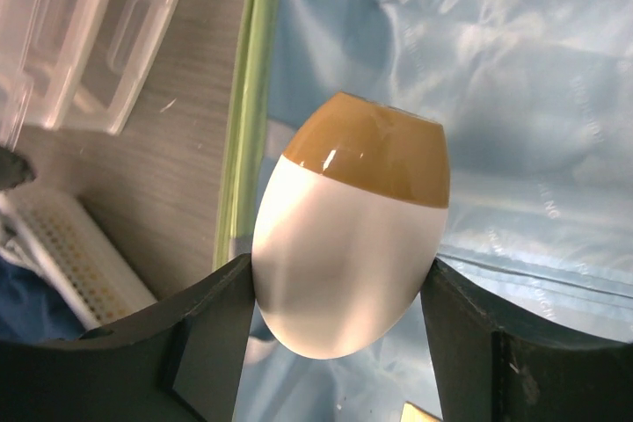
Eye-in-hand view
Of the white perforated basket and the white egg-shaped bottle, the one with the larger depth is the white perforated basket.
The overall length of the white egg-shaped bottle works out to 91 millimeters.
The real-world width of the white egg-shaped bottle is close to 59 millimeters.
